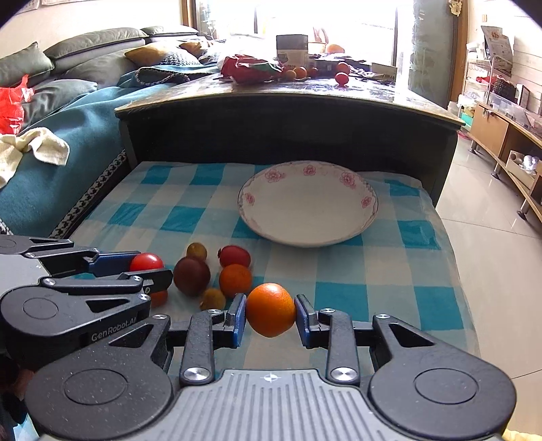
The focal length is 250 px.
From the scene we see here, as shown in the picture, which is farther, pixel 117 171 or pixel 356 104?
pixel 117 171

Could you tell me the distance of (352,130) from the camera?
13.62 inches

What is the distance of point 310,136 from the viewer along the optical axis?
1.211ft

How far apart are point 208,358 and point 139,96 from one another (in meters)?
0.646

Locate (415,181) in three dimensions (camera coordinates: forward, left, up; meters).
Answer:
(0.375, -0.247, 0.100)

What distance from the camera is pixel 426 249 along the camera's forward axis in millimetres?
270

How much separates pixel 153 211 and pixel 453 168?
4.678 feet

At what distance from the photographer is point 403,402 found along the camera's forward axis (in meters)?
0.039

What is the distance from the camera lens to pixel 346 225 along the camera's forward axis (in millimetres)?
297

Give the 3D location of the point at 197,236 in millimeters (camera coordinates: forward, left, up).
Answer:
(317, 95, 3)

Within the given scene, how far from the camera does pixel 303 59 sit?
0.535 m

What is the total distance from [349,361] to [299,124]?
36.2 cm

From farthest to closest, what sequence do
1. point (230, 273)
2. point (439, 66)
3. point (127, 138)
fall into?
point (439, 66)
point (127, 138)
point (230, 273)

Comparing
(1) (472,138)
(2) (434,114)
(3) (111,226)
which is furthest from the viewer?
(1) (472,138)

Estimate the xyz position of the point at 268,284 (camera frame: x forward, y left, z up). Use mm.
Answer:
(137, 1, -25)

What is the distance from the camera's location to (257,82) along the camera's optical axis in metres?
0.394

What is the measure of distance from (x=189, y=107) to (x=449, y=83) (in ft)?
9.195

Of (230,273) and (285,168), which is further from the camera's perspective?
(285,168)

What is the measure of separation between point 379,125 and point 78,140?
1.664 ft

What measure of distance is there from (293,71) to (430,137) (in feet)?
1.005

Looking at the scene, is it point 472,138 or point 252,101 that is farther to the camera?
point 472,138

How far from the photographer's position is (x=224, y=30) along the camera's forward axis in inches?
77.60

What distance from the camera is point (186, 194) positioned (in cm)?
38.6
